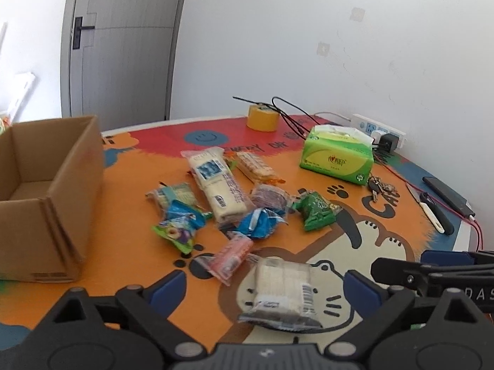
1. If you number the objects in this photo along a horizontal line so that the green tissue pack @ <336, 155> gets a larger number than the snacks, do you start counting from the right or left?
Left
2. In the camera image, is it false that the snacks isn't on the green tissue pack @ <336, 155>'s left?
Yes
